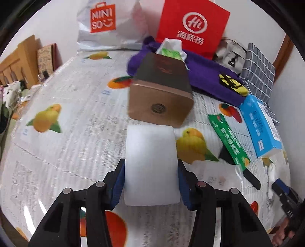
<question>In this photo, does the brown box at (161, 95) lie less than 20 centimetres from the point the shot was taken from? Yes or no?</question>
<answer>yes</answer>
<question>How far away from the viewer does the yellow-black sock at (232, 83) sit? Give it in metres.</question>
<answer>0.272 metres</answer>
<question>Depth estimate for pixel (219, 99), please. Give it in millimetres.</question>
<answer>252 millimetres</answer>
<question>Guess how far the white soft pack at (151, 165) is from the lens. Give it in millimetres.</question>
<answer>107 millimetres</answer>
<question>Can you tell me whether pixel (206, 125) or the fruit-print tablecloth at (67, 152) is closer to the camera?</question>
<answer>the fruit-print tablecloth at (67, 152)</answer>
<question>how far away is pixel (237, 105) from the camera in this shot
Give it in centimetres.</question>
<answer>25.1 centimetres</answer>
